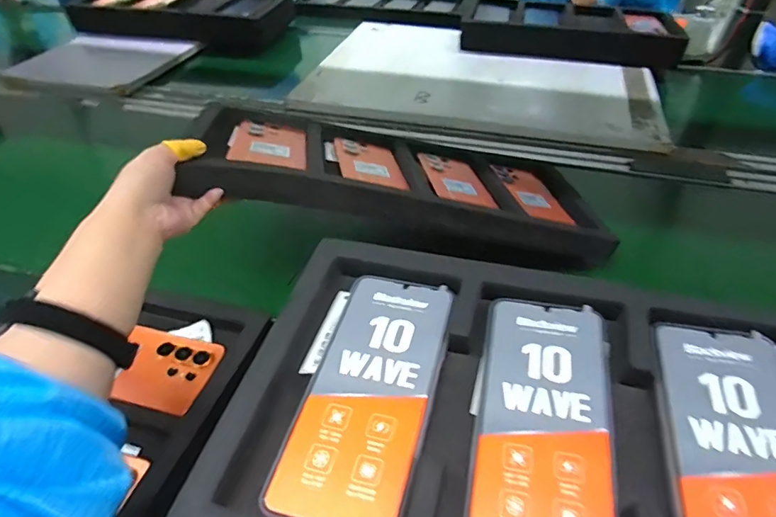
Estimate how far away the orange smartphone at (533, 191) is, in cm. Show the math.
Edge pixels: (490, 165), (575, 224)
Actual span parallel to the image plane ≈ 14.1 cm
Apparent span = √((575 − 490)² + (224 − 165)²) = 103 px
Focal length ≈ 470 px
Depth = focal length × actual span ÷ apparent span = 470 × 14.1 ÷ 103 = 64.3 cm
